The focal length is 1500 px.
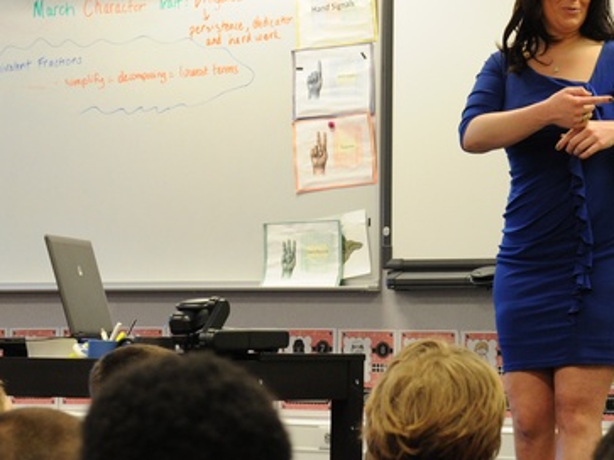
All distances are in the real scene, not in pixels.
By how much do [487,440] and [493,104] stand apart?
1.67m

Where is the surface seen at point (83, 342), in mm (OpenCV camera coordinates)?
(-669, 337, 4542)

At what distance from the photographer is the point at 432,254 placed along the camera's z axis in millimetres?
5123

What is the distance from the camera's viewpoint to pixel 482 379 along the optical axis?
2.11 metres

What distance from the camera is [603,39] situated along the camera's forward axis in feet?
11.8

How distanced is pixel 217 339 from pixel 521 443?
3.10ft

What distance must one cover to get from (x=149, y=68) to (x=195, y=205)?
1.84 ft

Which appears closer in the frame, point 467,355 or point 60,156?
point 467,355

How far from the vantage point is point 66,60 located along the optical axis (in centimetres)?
587

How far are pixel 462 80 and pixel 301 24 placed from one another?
26.3 inches

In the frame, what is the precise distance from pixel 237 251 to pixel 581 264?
7.54 ft

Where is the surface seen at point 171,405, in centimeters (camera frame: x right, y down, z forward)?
(-11, 14, 119)

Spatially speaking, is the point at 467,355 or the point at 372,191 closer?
the point at 467,355

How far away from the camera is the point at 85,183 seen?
581 centimetres

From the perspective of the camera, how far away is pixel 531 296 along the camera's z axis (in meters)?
3.42

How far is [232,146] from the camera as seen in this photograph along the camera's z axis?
18.2ft

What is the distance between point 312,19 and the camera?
5.38 metres

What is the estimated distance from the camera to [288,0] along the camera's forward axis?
544 centimetres

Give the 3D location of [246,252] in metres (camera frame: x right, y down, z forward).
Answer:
(-0.22, 0.08, 5.49)

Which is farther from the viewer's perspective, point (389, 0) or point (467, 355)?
point (389, 0)

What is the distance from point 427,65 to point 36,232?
1.74m
